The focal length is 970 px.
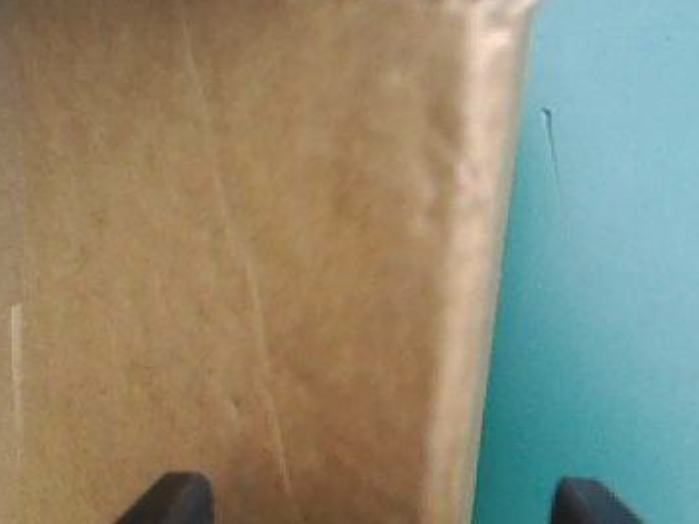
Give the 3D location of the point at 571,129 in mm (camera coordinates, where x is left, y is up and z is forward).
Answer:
(-56, 33, 243)

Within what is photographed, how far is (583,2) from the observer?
0.806 feet

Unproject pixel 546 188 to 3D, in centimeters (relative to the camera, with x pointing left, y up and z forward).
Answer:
(-4.9, 1.8, 24.3)

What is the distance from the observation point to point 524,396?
238 millimetres

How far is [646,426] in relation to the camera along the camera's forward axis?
0.761 feet

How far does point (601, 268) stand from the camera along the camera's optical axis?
0.238 m

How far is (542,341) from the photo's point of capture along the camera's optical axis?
0.239 metres

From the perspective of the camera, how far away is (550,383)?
237mm

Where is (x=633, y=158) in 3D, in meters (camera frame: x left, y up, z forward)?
(-0.070, 0.025, 0.239)

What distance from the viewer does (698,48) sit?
23.9cm

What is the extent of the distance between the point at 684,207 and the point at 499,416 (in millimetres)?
68

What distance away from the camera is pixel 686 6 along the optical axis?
24.1cm

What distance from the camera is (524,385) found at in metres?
0.238
